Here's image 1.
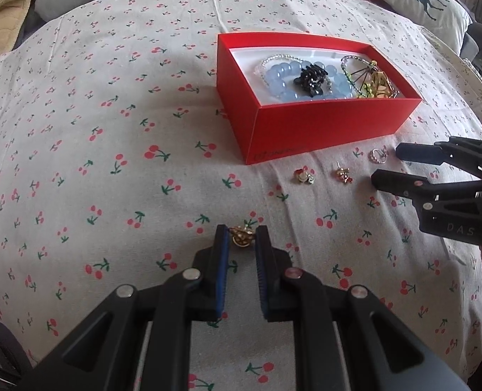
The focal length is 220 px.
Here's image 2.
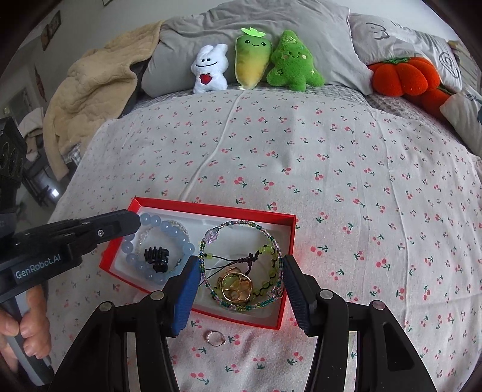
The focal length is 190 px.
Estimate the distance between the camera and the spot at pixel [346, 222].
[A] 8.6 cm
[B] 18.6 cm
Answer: B
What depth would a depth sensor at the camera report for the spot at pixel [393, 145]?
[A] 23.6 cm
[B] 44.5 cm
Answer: A
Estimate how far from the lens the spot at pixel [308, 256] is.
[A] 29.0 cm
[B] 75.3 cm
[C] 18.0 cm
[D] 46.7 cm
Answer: C
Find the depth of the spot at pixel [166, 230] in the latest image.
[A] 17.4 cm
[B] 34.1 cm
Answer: A
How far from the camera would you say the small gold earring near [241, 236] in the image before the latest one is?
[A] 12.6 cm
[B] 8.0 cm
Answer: A
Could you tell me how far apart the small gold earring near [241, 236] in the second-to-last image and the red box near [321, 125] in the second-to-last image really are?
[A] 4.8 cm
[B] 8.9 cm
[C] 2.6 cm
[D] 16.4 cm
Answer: B
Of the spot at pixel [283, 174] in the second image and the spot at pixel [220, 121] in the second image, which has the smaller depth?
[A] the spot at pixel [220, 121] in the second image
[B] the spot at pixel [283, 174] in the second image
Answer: B
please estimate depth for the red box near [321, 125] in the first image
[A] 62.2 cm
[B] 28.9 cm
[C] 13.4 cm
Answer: C
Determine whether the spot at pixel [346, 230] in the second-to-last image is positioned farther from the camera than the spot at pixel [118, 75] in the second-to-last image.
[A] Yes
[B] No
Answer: B
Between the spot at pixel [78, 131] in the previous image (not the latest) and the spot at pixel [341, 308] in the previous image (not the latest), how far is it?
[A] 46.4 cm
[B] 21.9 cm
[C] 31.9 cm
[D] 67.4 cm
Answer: B
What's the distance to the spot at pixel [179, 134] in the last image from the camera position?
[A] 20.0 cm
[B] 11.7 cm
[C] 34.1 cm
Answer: C
